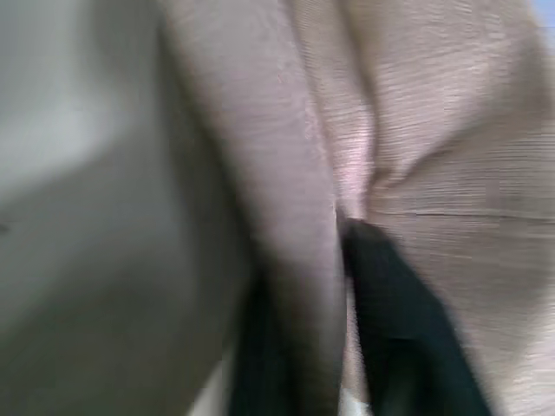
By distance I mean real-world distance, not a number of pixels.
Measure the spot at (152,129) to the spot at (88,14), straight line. 0.03 meters
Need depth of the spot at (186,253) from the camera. 0.07 meters
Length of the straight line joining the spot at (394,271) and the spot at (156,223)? 0.05 meters
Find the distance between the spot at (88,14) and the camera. 0.07 meters
